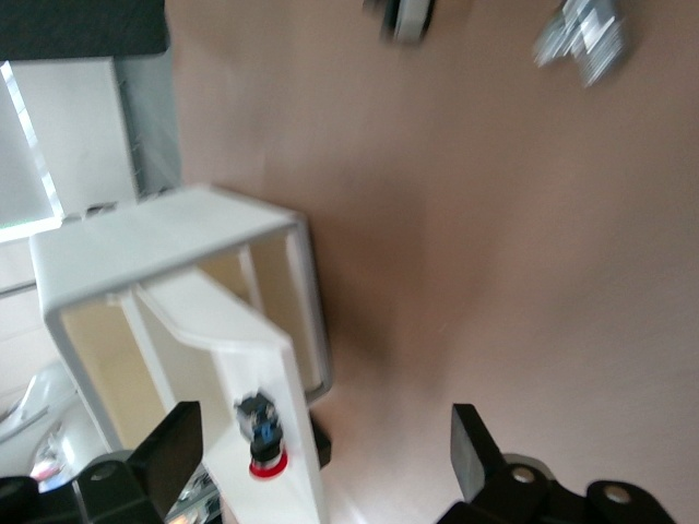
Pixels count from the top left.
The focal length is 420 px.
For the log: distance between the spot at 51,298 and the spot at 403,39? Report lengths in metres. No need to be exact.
0.38 metres.
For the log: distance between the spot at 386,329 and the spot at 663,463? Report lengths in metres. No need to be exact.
0.27 metres.
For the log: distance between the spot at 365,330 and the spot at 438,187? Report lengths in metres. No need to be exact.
0.23 metres.
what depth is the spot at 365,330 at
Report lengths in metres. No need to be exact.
0.52 metres.
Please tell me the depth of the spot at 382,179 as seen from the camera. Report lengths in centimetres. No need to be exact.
40 centimetres.
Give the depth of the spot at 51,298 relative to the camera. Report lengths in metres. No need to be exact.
0.38 metres.
